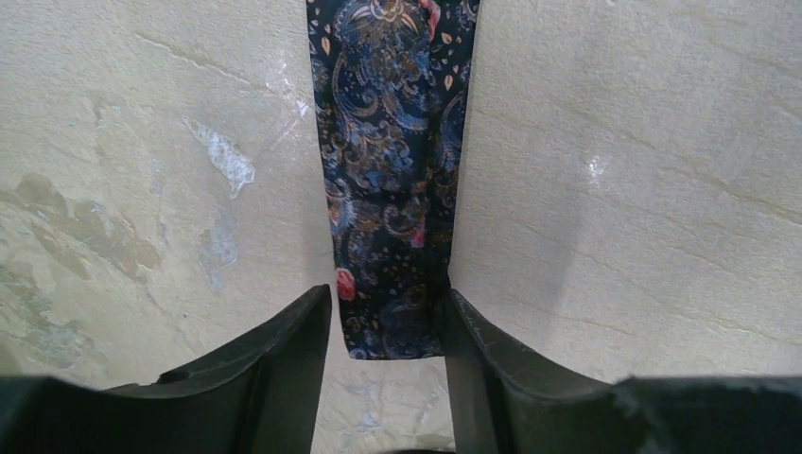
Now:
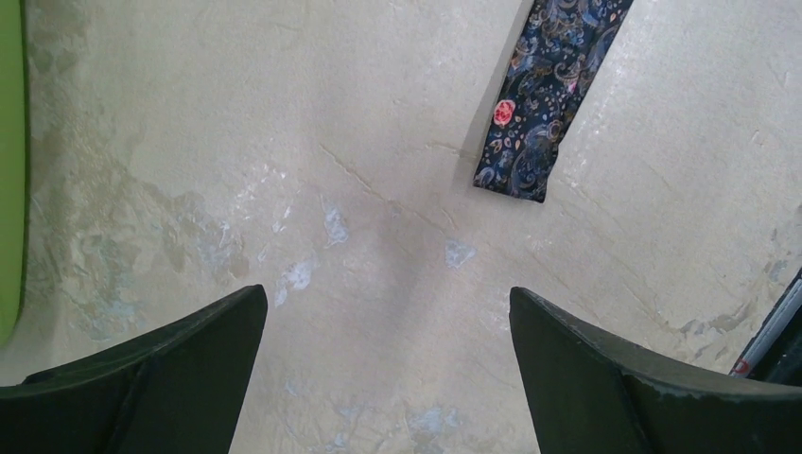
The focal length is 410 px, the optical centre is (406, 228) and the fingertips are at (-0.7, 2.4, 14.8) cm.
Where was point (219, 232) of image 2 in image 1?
[95, 217]
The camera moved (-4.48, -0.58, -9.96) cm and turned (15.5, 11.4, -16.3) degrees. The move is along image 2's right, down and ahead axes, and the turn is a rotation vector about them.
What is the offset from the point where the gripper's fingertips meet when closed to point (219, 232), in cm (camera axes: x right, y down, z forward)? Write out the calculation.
In image 1: (95, 217)
Lens distortion: small
Without the rotation = (95, 217) rotated by (-15.5, -11.4, 16.3) degrees = (-54, 218)
Disparity in x = -54 - 219 = -273 px
Pixels from centre = -54 - 406 = -460 px
Depth = (focal length * move right - pixels from centre * move ahead) / disparity = (410 * (-4.48) - (-460) * (-9.96)) / (-273) = (-1836.8 - 4581.6) / (-273) = -6418.4 / (-273) = 23.5 cm
Right of the camera = (x - centre x) * depth / focal length = (219 - 406) * 23.5 / 410 = -10.7 cm
Down from the camera = (y - centre y) * depth / focal length = (232 - 228) * 23.5 / 410 = 0.2 cm
Offset = (right, down, depth) - fingertips = (-10.7, 0.2, 23.5) - (-0.7, 2.4, 14.8) = (-10.0, -2.2, 8.7) cm
Between the fingers? no
